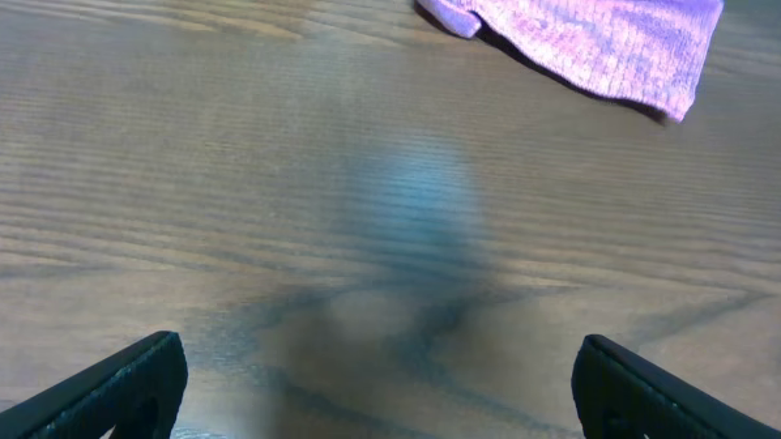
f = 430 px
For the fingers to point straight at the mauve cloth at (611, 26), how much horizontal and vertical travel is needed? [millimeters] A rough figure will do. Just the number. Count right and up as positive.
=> +185, +52
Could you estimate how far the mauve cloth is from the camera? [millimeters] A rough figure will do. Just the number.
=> 328
